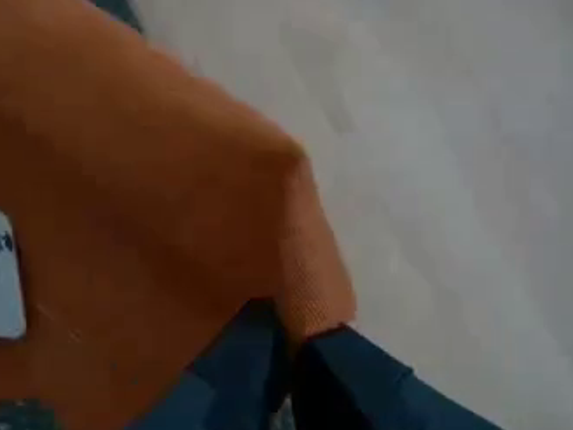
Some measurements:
Give me the range from the camera to pixel column 324, row 170.
a. 39.1 cm
b. 23.6 cm
b
Pixel column 565, row 4 vs pixel column 533, row 388: is the first one farther from the camera?
a. No
b. Yes
b
how far away is pixel column 346, row 84 from the camera in this shot
a. 50.7 cm
b. 13.2 cm
c. 25.9 cm
c
how far away is pixel column 346, row 84 from pixel column 350, row 175
a. 9.3 cm
b. 4.6 cm
b
From pixel column 533, row 388, how far is pixel column 486, row 186?
a. 8.9 cm
b. 22.5 cm
c. 14.1 cm
d. 5.6 cm
a
what is distance of pixel column 486, row 186 to the camera
a. 26.7 cm
b. 47.3 cm
a
Please give distance of pixel column 565, row 4 from pixel column 203, row 49.
a. 23.0 cm
b. 2.8 cm
c. 11.4 cm
d. 5.7 cm
a
